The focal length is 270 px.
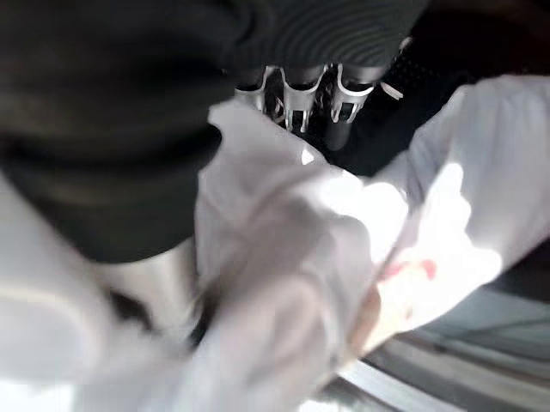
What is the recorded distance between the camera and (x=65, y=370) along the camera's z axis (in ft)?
0.224

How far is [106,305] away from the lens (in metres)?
0.067

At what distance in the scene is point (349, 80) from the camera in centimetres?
10.6

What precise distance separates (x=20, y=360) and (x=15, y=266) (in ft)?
0.086

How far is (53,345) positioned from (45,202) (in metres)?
0.034

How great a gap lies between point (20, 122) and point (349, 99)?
0.366 feet

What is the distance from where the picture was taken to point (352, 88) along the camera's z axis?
111mm

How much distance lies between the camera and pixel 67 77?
4.2 centimetres

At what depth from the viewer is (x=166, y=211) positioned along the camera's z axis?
62mm

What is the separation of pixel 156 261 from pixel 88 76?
4.1cm

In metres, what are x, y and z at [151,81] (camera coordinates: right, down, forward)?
(-0.019, -0.023, 0.046)

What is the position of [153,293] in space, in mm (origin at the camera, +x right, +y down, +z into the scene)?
(-29, 20, 73)

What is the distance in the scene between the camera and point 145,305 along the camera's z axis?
0.248 feet

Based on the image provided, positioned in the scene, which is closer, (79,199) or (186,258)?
(79,199)

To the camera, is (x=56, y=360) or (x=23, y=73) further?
(x=56, y=360)

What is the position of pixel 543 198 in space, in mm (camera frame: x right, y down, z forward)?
(157, -11, 150)

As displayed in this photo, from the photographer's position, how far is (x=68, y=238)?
0.060m

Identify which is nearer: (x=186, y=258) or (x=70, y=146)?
(x=70, y=146)

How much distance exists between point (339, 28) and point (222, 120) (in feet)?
0.239

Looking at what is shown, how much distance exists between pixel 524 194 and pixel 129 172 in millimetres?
199

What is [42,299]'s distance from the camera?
0.057 meters
